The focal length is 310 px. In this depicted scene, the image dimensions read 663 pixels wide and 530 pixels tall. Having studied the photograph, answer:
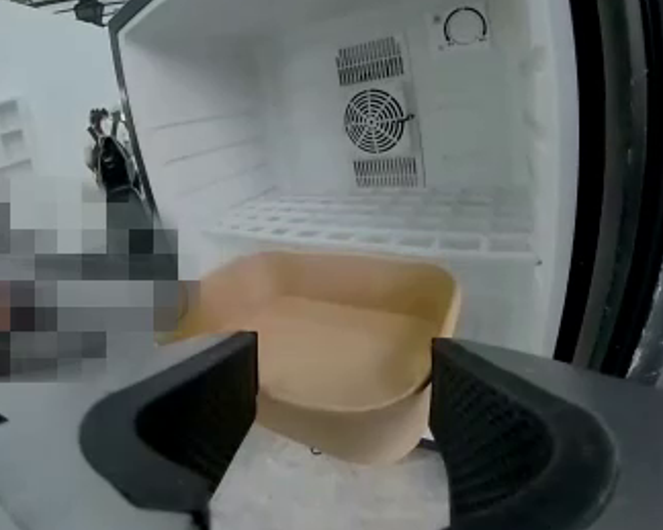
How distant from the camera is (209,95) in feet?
1.092

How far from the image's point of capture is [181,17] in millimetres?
216

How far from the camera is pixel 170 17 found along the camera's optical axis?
21.1cm

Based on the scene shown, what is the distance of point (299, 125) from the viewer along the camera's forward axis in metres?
0.408

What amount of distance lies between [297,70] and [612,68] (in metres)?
0.386

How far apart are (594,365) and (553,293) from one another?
0.046 meters

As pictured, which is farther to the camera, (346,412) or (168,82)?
(168,82)

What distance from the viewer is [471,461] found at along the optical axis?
7.8 cm

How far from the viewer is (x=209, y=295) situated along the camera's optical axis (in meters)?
0.167

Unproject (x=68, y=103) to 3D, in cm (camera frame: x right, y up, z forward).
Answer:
(-281.5, 153.8, 239.6)

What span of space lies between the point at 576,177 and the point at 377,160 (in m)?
0.282

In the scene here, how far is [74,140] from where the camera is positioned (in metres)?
2.541

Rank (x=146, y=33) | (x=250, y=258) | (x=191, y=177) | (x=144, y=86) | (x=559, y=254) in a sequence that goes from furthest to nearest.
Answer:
1. (x=191, y=177)
2. (x=144, y=86)
3. (x=146, y=33)
4. (x=250, y=258)
5. (x=559, y=254)

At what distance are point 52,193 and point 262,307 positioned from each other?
145.27 inches

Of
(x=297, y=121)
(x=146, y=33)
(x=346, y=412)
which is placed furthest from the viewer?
(x=297, y=121)

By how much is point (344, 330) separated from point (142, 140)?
0.291 m

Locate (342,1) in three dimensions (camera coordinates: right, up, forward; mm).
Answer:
(11, 274, 250)

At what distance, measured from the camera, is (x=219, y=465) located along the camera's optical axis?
0.276 feet

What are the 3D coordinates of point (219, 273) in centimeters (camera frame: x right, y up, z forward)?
(-6.2, -0.6, 17.2)

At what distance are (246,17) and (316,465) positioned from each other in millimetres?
483

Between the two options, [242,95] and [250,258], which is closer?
[250,258]

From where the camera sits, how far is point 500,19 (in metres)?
0.220

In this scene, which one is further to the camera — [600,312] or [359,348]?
[359,348]
